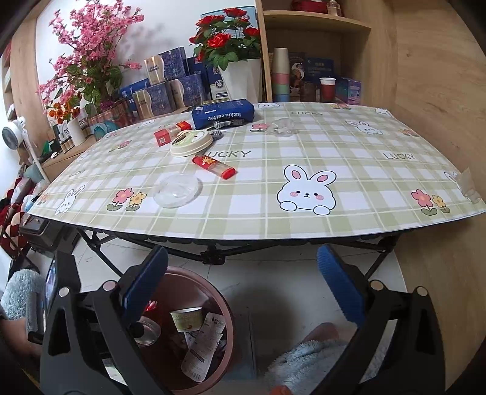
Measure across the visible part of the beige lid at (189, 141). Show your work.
Real size ≈ 8.2 cm
Edge pixels: (170, 147), (212, 136)
Apparent size = √((212 − 170)² + (147 − 136)²) = 43 px
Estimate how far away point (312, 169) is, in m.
0.253
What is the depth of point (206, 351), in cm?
26.6
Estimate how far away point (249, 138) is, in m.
0.355
